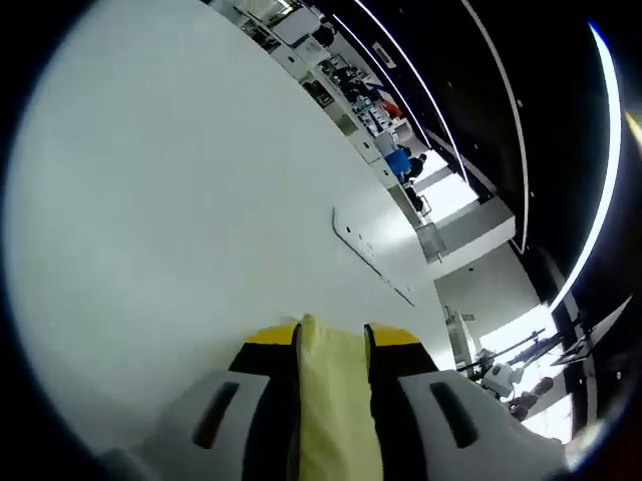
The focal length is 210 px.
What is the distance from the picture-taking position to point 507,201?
332.8 centimetres

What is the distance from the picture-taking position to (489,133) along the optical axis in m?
2.660

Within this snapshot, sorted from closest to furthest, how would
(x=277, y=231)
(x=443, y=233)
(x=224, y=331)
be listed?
1. (x=224, y=331)
2. (x=277, y=231)
3. (x=443, y=233)

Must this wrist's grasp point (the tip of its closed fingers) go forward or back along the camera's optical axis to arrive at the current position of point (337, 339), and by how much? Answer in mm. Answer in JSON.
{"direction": "forward", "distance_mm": 48}

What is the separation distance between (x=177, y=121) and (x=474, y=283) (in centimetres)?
536.7

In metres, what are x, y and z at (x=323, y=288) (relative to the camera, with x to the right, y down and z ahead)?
(-0.007, 0.050, 0.198)

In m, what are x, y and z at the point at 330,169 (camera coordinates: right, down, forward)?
(-0.001, -0.125, 0.390)

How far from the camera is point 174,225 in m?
0.101

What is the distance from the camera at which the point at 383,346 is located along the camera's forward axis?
8.4cm

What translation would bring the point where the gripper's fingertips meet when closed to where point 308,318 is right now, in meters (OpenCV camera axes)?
(-0.016, 0.016, 0.035)

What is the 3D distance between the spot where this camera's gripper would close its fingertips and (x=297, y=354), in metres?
0.046

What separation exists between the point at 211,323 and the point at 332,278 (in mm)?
141

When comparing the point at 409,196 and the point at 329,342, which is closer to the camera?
the point at 329,342

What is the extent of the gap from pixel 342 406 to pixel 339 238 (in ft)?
0.665

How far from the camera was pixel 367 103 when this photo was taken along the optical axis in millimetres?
4494

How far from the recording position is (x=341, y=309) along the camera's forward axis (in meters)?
0.205

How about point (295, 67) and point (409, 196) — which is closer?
point (295, 67)

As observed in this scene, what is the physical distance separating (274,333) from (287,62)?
2063 mm

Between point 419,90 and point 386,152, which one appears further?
point 419,90

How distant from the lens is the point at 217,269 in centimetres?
11.6

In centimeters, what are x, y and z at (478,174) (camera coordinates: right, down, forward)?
(370.8, -151.9, 420.4)

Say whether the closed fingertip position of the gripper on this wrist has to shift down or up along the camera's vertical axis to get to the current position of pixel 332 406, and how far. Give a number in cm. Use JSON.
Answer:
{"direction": "down", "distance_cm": 7.0}

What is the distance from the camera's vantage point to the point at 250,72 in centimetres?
31.4

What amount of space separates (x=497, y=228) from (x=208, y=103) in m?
4.650

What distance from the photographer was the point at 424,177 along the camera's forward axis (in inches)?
239.06

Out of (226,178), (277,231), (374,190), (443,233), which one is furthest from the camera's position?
(443,233)

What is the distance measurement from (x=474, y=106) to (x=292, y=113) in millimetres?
3892
